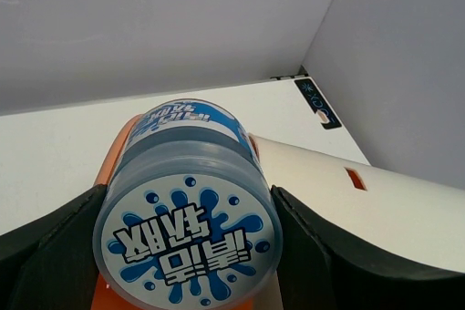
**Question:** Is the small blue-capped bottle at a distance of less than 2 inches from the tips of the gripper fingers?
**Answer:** Yes

